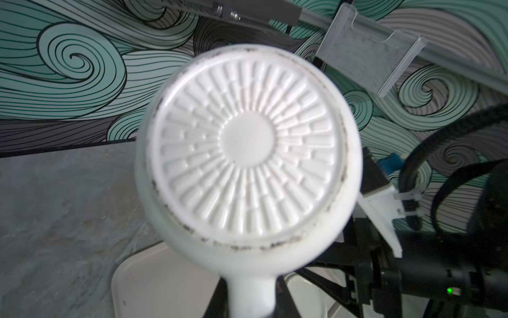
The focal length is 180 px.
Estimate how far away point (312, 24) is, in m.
0.627
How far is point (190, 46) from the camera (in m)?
0.487
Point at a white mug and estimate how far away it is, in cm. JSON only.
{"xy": [249, 148], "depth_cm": 6.9}
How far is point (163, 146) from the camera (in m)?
0.063
